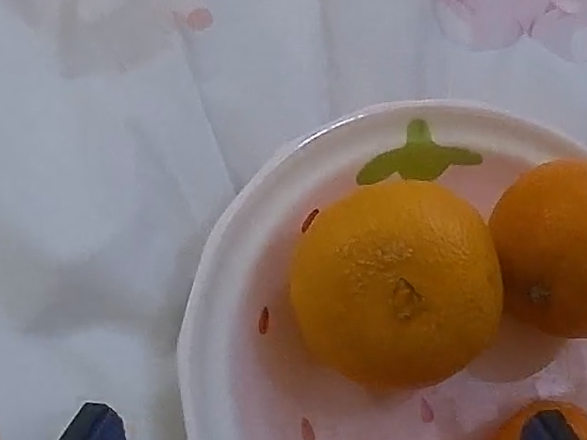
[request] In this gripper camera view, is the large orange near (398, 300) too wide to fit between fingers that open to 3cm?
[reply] yes
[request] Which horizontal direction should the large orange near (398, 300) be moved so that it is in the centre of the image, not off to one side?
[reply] left
